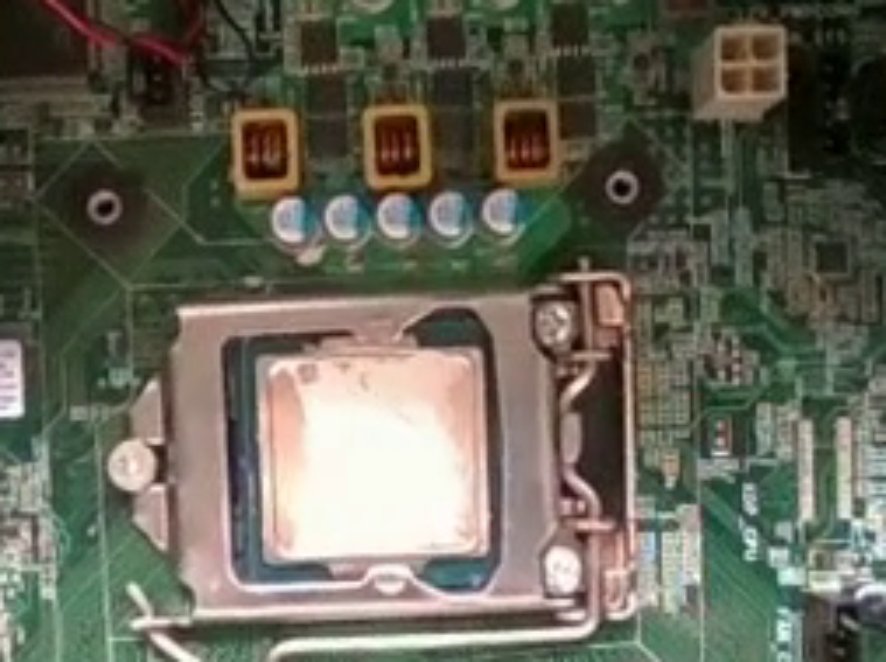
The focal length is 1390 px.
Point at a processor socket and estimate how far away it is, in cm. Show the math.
Pixel: (393, 453)
Edges: (113, 477), (631, 452)
Size in pixels = √((631 - 113)² + (477 - 452)²) = 519 px
Physical size ≈ 7.5 cm
Distance from the camera = focal length · physical size / size in pixels = 1390 · 7.5 / 519 = 20.1 cm
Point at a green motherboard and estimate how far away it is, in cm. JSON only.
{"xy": [400, 373], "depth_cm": 19.8}
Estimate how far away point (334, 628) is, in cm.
20.3
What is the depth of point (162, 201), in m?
0.201
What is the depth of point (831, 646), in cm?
19.8
